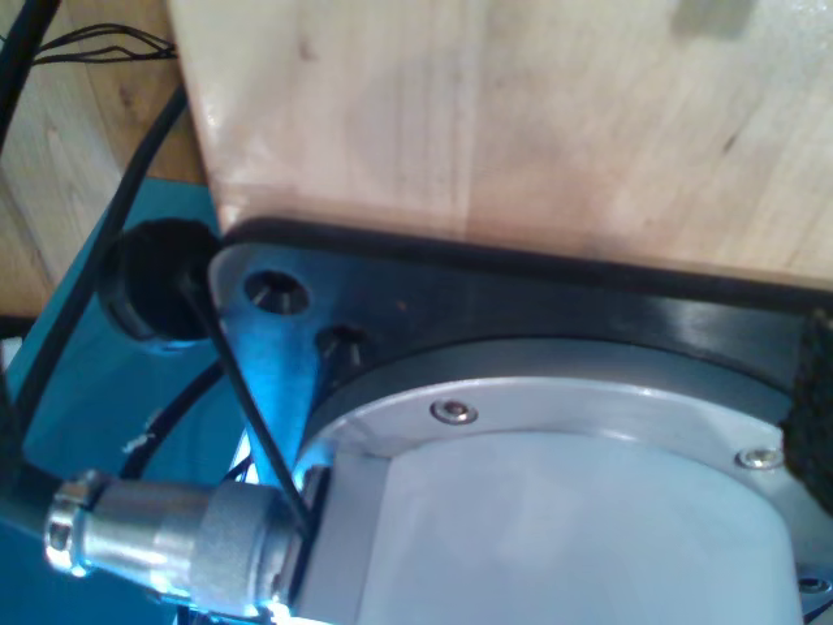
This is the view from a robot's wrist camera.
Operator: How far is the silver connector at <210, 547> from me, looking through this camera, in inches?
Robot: 5.9 in
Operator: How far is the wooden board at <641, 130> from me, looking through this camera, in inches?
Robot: 4.1 in
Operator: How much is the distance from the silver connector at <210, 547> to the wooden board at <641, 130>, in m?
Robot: 0.107 m
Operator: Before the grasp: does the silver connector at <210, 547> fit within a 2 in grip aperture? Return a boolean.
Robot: true
